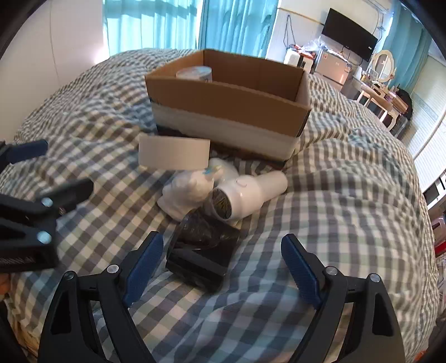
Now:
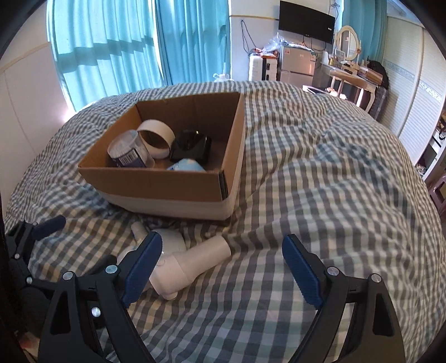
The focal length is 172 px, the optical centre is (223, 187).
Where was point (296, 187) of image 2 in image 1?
[336, 156]
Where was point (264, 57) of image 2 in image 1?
[301, 55]
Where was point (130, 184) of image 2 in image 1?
[213, 100]
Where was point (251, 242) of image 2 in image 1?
[305, 183]
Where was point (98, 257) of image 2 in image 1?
[144, 169]
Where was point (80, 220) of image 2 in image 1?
[128, 131]
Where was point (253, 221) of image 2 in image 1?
[305, 168]
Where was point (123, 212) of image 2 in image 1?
hidden
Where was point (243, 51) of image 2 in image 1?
[282, 44]
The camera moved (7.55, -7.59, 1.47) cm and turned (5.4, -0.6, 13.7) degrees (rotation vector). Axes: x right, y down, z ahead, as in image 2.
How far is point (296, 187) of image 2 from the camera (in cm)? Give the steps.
Same point in image 1: (336, 156)
Lens distortion: too large to triangulate
Depth ≈ 23.6 cm
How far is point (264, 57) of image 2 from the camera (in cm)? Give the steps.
Same point in image 1: (301, 55)
Lens distortion: too large to triangulate
Depth ≈ 137.1 cm
